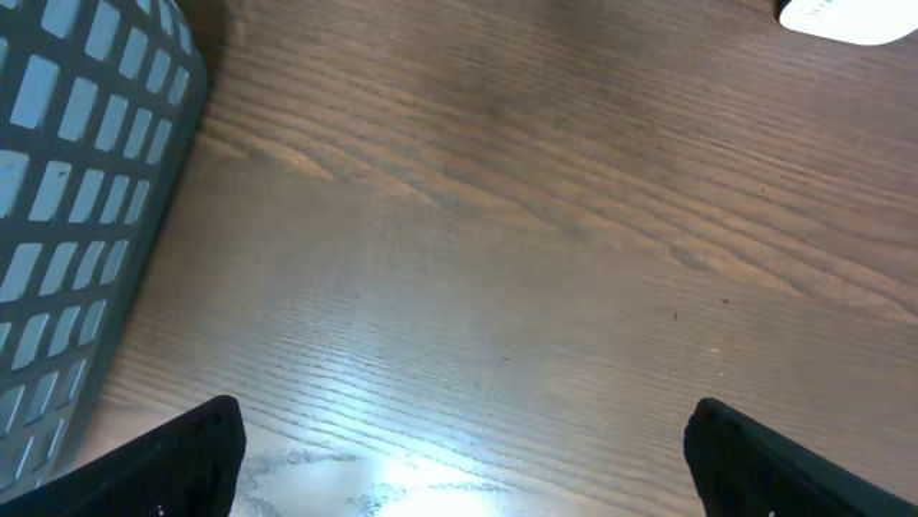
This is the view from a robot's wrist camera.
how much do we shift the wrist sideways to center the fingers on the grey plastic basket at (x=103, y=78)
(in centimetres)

left by 15.7

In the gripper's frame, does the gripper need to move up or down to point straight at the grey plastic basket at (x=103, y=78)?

up

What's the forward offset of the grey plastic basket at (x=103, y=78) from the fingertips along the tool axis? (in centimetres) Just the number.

14.6

